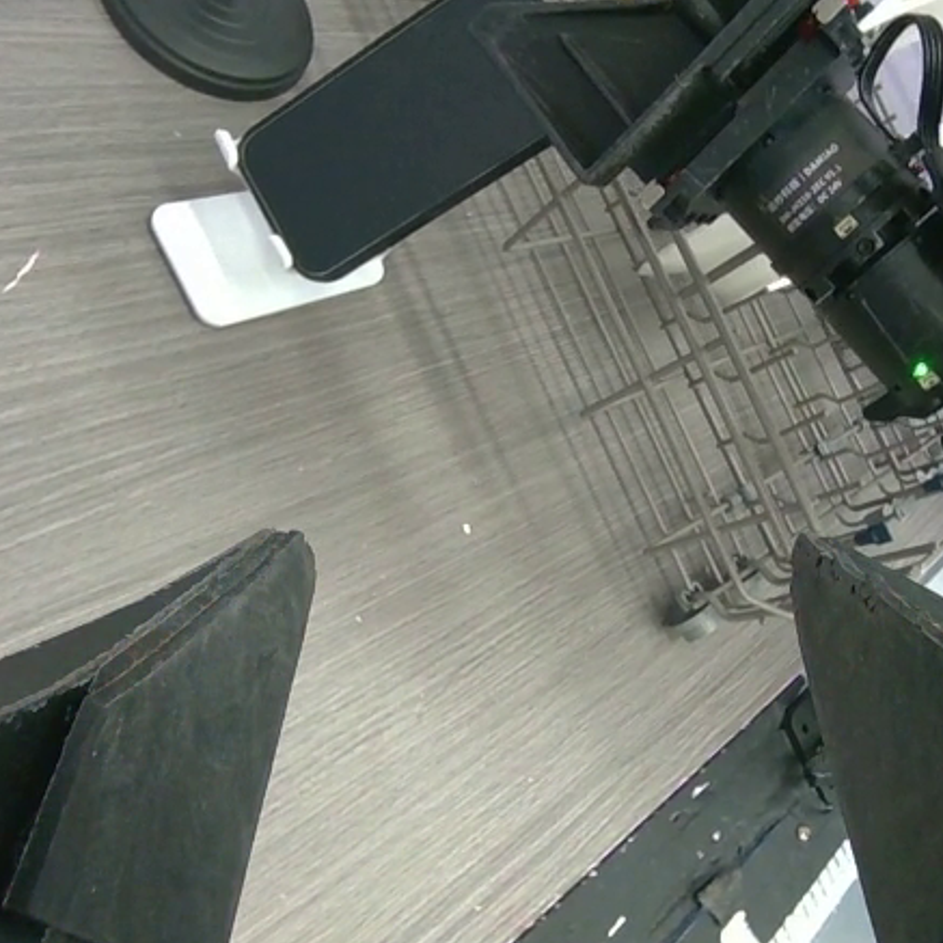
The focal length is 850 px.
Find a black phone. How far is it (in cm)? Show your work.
Pixel: (419, 121)
Endpoints: (366, 50), (462, 199)
Span in pixels = √((462 - 366)² + (199 - 50)²) = 177 px
Actual span ≈ 7.7 cm
Depth = focal length × actual span / span in pixels = 850 × 7.7 / 177 = 37.0 cm
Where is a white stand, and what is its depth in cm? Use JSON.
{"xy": [223, 251], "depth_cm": 41.7}
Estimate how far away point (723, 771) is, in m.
0.517
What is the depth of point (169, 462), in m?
0.377
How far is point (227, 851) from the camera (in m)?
0.110
